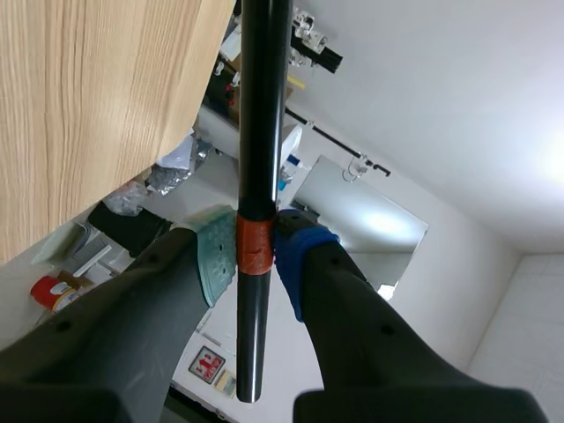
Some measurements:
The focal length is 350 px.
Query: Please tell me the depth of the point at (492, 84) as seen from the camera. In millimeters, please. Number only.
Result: 1334
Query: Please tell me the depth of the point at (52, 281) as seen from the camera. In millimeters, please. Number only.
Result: 1930
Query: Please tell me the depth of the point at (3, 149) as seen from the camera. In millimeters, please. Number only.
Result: 216
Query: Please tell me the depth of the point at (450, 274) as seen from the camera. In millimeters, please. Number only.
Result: 2388
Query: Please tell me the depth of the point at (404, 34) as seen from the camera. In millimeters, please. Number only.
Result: 1373
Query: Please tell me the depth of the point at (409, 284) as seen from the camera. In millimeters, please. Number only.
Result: 2362
